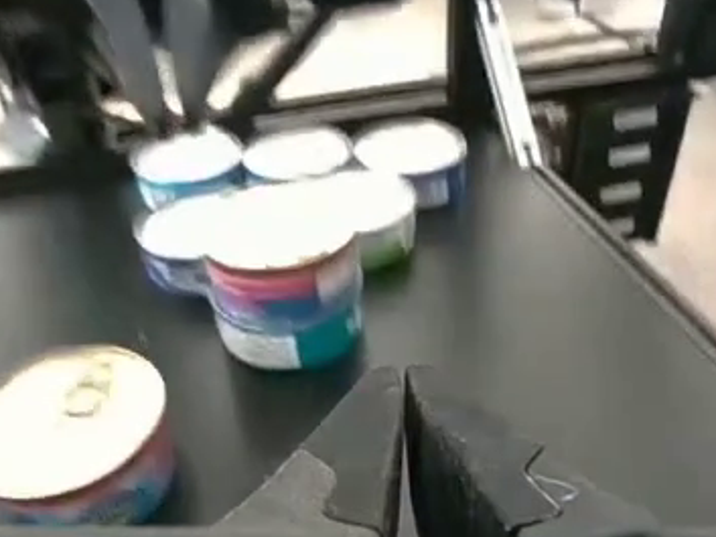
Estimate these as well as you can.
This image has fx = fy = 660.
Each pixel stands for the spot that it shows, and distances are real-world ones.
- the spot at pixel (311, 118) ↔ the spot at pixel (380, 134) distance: 4.1 inches.
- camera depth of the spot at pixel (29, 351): 15.1 inches.
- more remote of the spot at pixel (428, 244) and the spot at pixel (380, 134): The spot at pixel (380, 134).
